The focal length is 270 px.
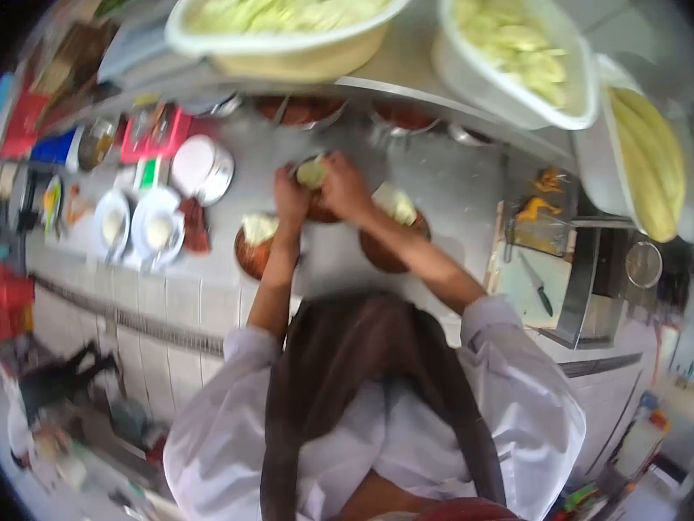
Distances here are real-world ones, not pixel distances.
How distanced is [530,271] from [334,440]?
78.1cm

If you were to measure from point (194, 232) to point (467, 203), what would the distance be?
0.769 m

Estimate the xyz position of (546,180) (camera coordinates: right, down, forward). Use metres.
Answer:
(0.644, -0.271, 0.664)

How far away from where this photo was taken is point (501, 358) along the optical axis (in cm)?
23.6

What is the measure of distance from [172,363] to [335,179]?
6.413 feet

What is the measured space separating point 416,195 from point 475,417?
0.614 meters

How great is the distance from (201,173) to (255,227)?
0.222 metres

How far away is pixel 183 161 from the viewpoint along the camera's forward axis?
0.602 m

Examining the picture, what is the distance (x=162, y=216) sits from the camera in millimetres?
620

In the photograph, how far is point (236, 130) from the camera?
0.671 m

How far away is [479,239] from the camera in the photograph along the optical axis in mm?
690

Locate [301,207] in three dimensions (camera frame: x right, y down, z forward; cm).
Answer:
(-9.4, -10.9, 54.3)

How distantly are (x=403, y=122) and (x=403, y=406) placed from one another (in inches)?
23.00

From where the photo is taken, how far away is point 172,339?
5.363ft

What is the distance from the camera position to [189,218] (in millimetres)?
650

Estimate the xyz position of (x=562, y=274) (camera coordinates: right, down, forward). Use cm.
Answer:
(73.3, 3.9, 69.4)

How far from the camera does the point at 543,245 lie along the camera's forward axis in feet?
2.226

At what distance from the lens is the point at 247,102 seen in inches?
26.44
